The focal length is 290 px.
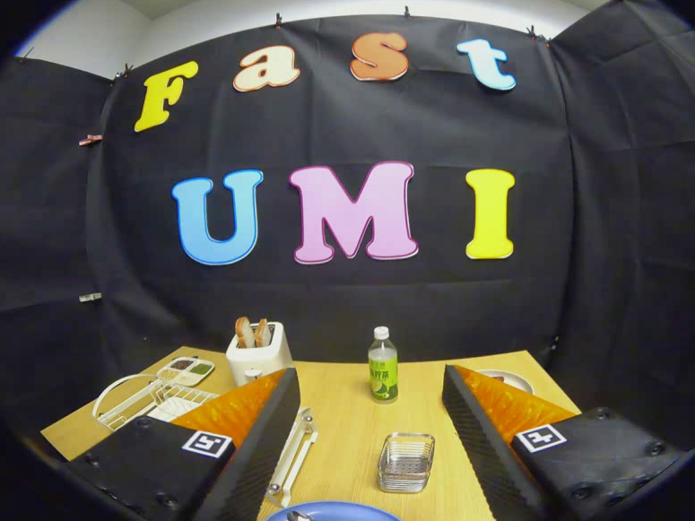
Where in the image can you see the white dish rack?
(145,401)

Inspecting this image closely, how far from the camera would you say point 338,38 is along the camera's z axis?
27.86 inches

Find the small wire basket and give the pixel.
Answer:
(406, 462)

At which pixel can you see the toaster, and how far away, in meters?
(258,351), 0.561 meters

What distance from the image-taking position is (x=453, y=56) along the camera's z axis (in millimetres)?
693

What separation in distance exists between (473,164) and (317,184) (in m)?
0.452

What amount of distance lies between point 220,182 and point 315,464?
85.1cm

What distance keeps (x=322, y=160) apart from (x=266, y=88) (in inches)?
14.26

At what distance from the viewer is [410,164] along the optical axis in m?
0.759

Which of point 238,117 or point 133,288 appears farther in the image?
point 133,288

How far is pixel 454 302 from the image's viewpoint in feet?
2.651

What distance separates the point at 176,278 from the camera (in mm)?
858

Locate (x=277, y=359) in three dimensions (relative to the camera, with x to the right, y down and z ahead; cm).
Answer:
(-14.7, 23.3, 56.5)

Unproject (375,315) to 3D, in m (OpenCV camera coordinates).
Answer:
(0.078, 0.180, 0.824)

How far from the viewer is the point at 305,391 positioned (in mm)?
643

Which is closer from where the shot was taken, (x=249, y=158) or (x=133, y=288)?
(x=249, y=158)

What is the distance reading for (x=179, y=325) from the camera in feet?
2.949

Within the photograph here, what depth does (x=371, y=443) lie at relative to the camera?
44.4 cm

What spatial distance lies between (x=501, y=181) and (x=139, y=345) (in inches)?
57.47

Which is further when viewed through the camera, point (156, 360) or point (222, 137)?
point (156, 360)

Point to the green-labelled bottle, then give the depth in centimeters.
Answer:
[382,365], 53.7 centimeters
